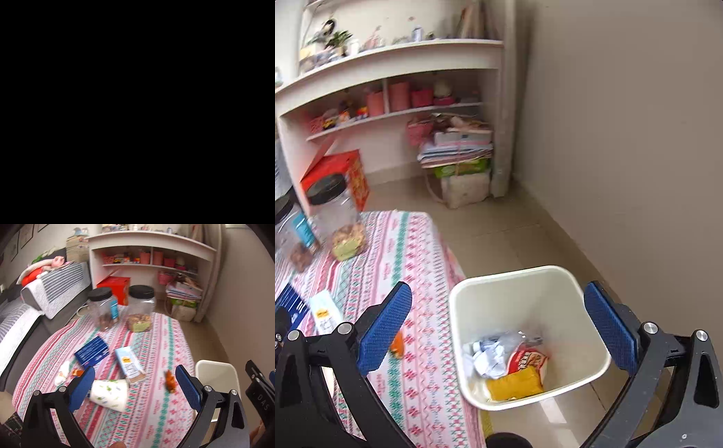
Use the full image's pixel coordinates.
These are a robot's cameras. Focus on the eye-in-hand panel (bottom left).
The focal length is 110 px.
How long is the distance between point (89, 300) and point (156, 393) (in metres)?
0.374

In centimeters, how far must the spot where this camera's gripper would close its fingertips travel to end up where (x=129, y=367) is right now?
16.3

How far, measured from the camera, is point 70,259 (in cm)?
69.9

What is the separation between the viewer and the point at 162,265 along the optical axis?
0.853 metres

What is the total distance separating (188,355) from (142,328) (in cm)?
20.6

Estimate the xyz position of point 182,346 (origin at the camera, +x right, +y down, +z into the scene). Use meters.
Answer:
(0.185, 0.032, 0.382)

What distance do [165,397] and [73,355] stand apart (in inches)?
13.05

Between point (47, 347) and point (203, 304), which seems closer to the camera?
point (47, 347)

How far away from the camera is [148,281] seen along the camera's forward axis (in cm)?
110.7

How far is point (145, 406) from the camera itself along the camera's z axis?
0.755 ft

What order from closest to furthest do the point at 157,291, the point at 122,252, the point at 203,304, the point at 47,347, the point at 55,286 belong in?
the point at 47,347
the point at 55,286
the point at 203,304
the point at 122,252
the point at 157,291

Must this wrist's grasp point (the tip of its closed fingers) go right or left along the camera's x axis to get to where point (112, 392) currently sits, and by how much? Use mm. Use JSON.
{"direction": "left", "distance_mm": 50}

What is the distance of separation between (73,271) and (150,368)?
1.008 meters

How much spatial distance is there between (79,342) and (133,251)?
103.7 centimetres

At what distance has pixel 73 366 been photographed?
302mm

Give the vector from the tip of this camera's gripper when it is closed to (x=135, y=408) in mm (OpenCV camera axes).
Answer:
(-1, 146, 96)

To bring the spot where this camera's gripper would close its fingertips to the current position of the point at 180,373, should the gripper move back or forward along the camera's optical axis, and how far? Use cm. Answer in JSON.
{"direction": "back", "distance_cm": 3.5}

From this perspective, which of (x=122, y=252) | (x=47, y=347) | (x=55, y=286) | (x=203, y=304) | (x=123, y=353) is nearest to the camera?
(x=123, y=353)

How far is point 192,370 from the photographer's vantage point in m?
0.304

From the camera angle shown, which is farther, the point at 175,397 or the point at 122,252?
the point at 122,252

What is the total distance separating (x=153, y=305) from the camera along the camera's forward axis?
35.7cm

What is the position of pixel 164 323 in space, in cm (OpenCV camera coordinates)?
(13.0, -6.4, 46.2)

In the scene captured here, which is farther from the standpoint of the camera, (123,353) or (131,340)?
(131,340)

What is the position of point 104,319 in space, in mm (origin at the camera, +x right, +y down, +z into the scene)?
(-121, -71, 395)

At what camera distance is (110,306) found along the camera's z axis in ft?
1.217

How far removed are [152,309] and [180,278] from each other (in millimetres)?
639

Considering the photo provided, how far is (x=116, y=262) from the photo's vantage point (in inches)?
33.89
